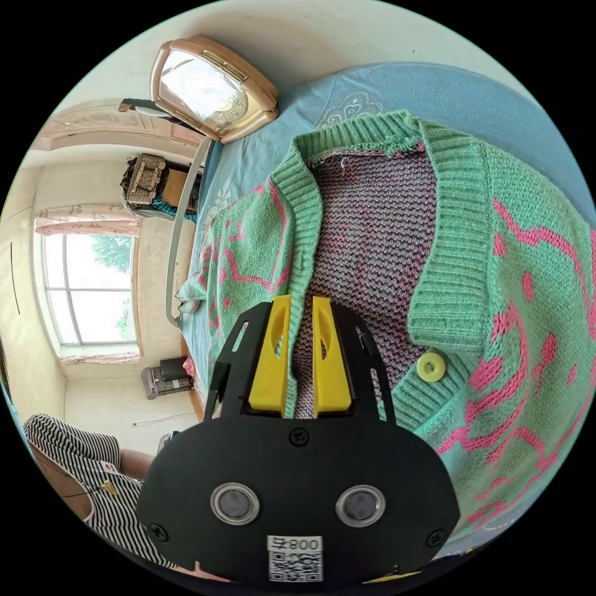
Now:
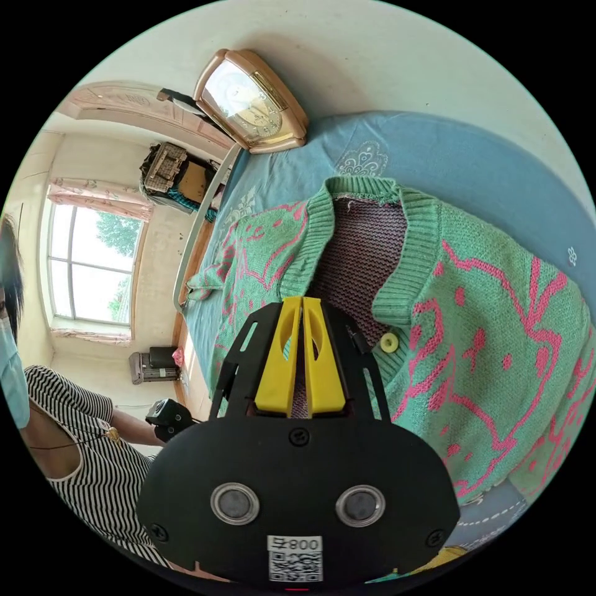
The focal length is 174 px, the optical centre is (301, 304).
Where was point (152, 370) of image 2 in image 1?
[165, 383]
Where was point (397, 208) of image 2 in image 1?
[415, 158]
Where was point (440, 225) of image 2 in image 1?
[488, 176]
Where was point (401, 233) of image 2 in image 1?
[429, 193]
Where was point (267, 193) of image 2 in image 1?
[242, 180]
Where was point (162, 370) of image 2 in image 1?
[175, 382]
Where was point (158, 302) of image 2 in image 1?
[161, 315]
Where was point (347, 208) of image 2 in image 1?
[341, 170]
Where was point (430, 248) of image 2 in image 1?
[478, 211]
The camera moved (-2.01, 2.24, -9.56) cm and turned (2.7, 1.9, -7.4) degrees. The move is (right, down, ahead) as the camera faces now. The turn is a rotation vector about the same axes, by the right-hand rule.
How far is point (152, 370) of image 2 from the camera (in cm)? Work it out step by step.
Same point in image 1: (165, 383)
Lens distortion: too large to triangulate
Estimated depth ~ 319.1 cm
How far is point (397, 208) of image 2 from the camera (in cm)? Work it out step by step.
Same point in image 1: (415, 158)
Lens distortion: too large to triangulate
Estimated depth ~ 22.2 cm
